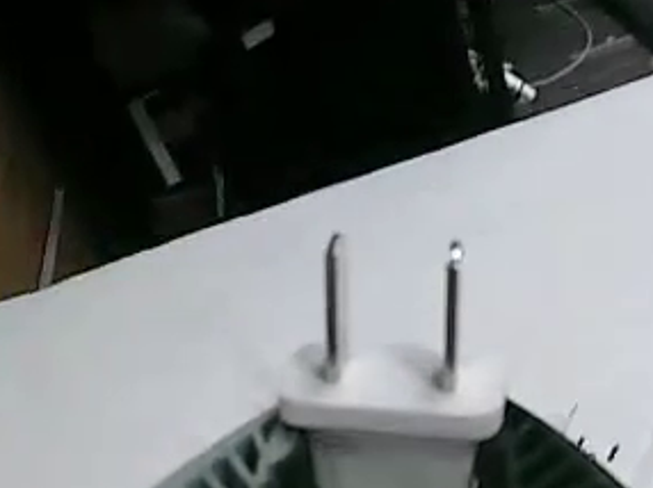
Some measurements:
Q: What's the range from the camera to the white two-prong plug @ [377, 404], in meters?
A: From the lens, the white two-prong plug @ [377, 404] is about 0.118 m away.
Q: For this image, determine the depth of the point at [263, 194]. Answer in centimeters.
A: In this image, the depth of the point at [263, 194] is roughly 181.2 cm.
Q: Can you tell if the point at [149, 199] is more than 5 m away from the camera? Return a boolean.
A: False
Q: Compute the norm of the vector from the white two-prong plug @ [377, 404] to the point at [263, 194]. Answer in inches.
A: A straight line from the white two-prong plug @ [377, 404] to the point at [263, 194] would be 67.0 in long.
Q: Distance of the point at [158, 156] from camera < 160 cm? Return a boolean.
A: False
